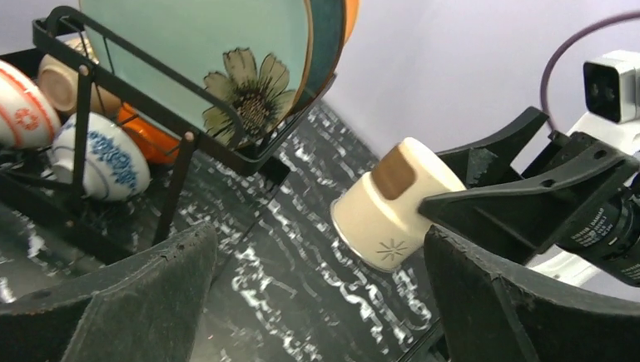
1. Give the depth of the spot at (x=245, y=3) relative to the camera. I need it in m.
0.272
2. Depth-wise, which is further back, the spot at (x=396, y=279) or the spot at (x=616, y=182)?
spot at (x=396, y=279)
3. Length of the straight line joining the spot at (x=325, y=22) and the spot at (x=508, y=32), in m?
0.609
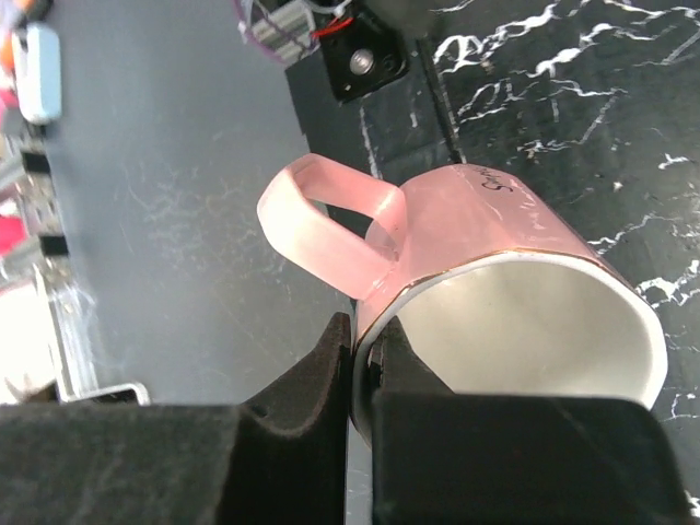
4. Give the depth of the spot at (x=663, y=219) relative to the camera. I need it in m.
0.291
5. Depth-wise, which is further back, the spot at (x=225, y=387) or the spot at (x=496, y=139)?
spot at (x=225, y=387)
6. Length of the straight line joining the spot at (x=681, y=53) and the spot at (x=226, y=47), in m?
0.389
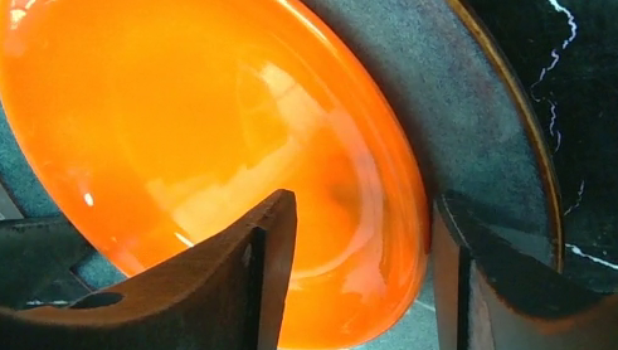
7. Give the depth of the spot at (x=337, y=329) relative to the camera. I need it in m.
0.188
8. Depth-wise, which is further back, the spot at (x=580, y=270) or the spot at (x=184, y=142)?
spot at (x=184, y=142)
9. Length of the straight line joining the spot at (x=458, y=257) and the spot at (x=324, y=54), in m?
0.055
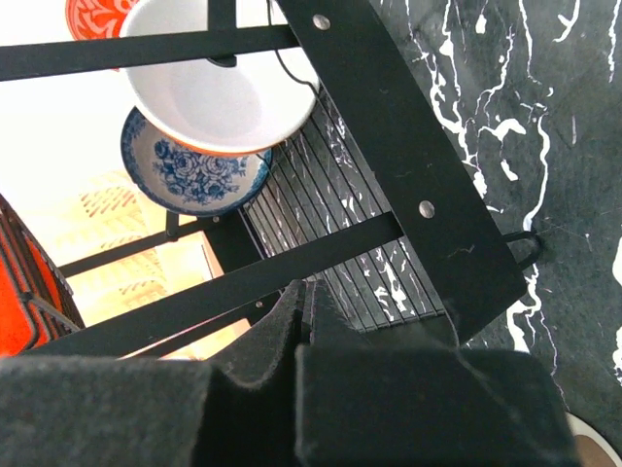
10. Give the depth of the spot at (x=454, y=223) relative to the camera. I need it in m.
0.177
11. Depth-wise, which is further back, the spot at (x=175, y=180) or the spot at (x=561, y=290)?
spot at (x=175, y=180)
12. Length of the straight line joining the spot at (x=342, y=141) and the spot at (x=431, y=128), in m?
0.121
